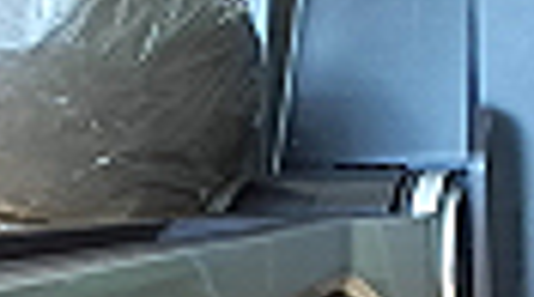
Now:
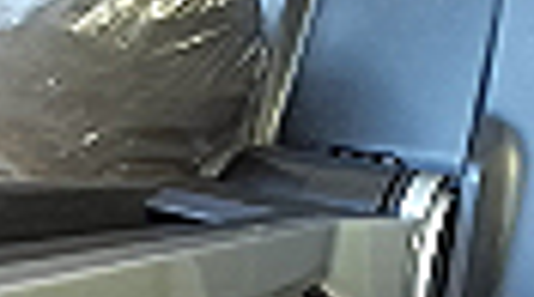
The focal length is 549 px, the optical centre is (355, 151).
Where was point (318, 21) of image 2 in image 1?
[303, 51]
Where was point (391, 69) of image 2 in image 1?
[380, 83]
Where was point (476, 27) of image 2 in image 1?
[455, 28]
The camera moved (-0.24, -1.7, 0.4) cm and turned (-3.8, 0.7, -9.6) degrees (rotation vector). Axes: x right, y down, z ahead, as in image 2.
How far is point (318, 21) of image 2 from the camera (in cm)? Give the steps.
Same point in image 1: (303, 51)
Lens distortion: small
Corrected for the turn = (303, 51) rotated by (3.8, -0.7, 9.6) degrees = (316, 5)
Disparity in y = 5 - 21 = -16 px
Pixels from centre = 5 - 151 = -146 px
Depth = (focal length * move down - pixels from centre * move ahead) / disparity = (549 * (-1.7) - (-146) * 0.4) / (-16) = (-933.3 - (-58.4)) / (-16) = -874.9 / (-16) = 54.7 cm
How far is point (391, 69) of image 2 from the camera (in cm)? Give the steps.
Same point in image 1: (380, 83)
Lens distortion: small
Corrected for the turn = (380, 83) rotated by (3.8, -0.7, 9.6) degrees = (388, 51)
Disparity in y = 51 - 69 = -18 px
Pixels from centre = 51 - 151 = -100 px
Depth = (focal length * move down - pixels from centre * move ahead) / disparity = (549 * (-1.7) - (-100) * 0.4) / (-18) = (-933.3 - (-40)) / (-18) = -893.3 / (-18) = 49.6 cm
